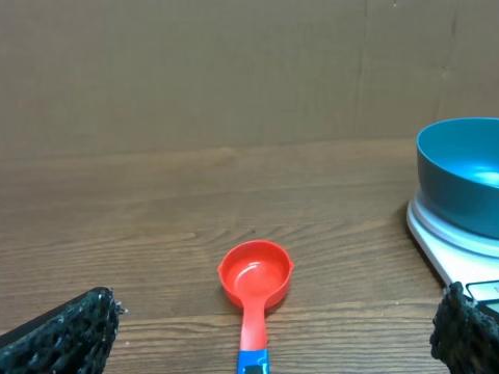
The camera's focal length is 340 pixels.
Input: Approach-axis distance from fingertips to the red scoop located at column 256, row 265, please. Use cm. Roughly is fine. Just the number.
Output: 19
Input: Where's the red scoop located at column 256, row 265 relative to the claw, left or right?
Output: left
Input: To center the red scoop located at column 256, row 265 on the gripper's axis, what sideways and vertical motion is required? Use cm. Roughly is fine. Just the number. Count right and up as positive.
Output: (-2, -14)
